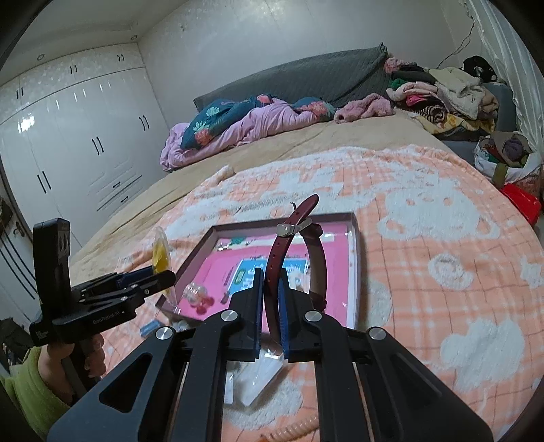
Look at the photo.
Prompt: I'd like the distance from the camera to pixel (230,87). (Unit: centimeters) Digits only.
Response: 192

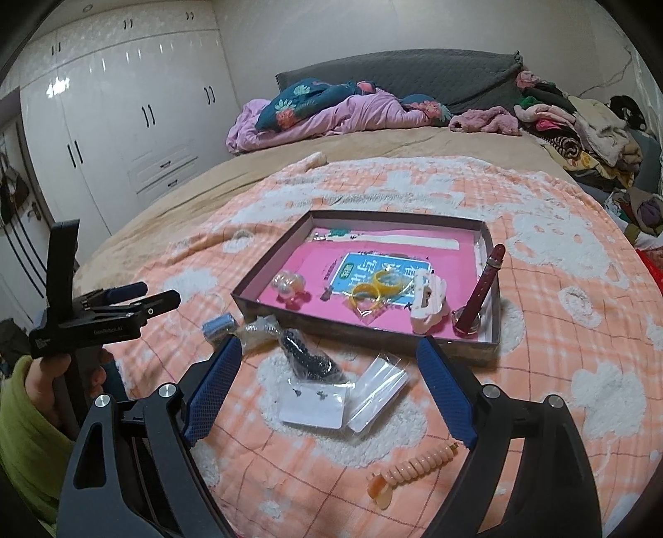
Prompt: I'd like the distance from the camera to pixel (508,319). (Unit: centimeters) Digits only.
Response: 23

